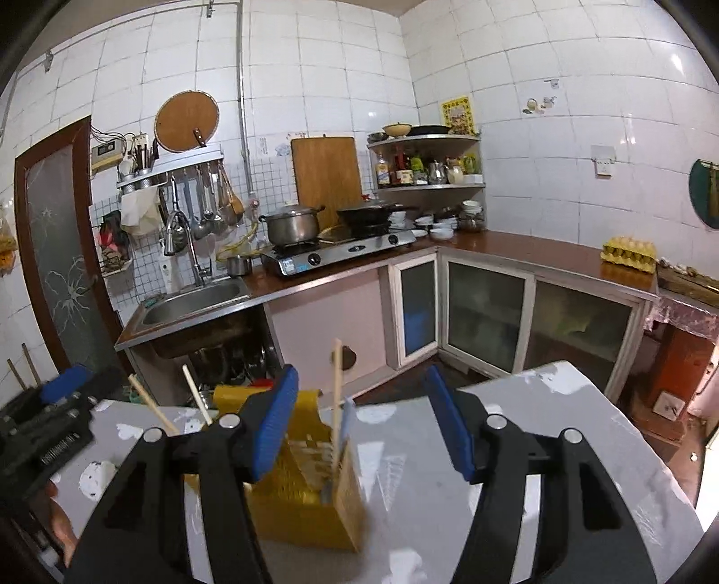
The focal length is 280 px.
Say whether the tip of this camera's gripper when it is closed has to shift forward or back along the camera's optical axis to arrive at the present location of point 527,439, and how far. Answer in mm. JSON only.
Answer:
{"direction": "back", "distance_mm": 65}

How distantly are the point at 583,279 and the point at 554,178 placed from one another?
774 millimetres

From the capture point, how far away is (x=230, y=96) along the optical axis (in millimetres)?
1119

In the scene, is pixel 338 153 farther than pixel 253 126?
Yes

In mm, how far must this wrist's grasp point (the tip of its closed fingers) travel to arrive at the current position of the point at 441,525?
236

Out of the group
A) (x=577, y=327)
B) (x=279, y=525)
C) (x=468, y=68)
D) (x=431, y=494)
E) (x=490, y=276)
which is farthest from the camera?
(x=468, y=68)

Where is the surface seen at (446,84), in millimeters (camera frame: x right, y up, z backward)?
(614, 1516, -1495)

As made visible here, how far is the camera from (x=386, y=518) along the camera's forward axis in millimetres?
228

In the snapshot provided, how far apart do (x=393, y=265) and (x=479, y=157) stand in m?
1.03

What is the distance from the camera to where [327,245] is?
1200 mm

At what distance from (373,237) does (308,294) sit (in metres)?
0.41

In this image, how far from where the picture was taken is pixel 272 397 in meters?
0.09

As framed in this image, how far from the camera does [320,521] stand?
161mm

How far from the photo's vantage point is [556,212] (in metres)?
1.24

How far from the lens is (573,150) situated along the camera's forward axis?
3.300ft

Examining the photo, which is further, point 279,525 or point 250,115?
point 250,115

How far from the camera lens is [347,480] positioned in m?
0.18

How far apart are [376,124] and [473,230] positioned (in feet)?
3.23

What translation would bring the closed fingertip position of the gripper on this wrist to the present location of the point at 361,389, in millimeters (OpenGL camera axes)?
(4, -452, -1251)

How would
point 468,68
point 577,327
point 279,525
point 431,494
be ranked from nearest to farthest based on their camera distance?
point 279,525, point 431,494, point 577,327, point 468,68

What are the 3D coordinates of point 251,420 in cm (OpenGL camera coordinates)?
(-3.6, -4.2, -8.0)

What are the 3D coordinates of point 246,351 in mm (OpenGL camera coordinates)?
(-621, -310, -1398)

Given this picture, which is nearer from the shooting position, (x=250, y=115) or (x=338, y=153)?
(x=250, y=115)

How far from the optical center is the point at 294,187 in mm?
1480

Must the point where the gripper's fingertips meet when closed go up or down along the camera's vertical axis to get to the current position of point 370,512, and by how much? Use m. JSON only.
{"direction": "down", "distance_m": 0.205}

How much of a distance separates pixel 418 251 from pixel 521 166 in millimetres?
878

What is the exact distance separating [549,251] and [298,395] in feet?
4.35
